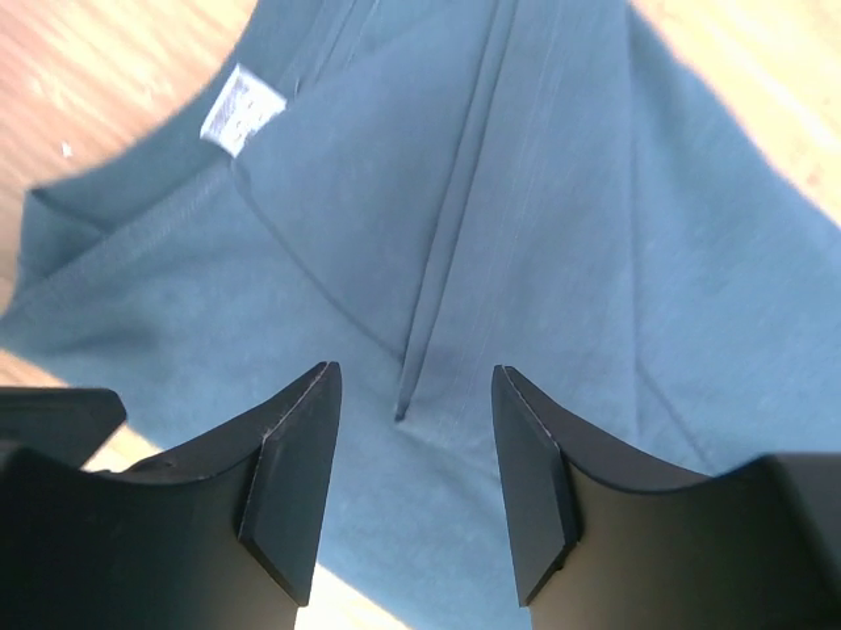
To grasp the grey cloth at (x=565, y=236), the jaws have to slide right.
The grey cloth at (x=565, y=236) appears at a camera distance of 19 cm.
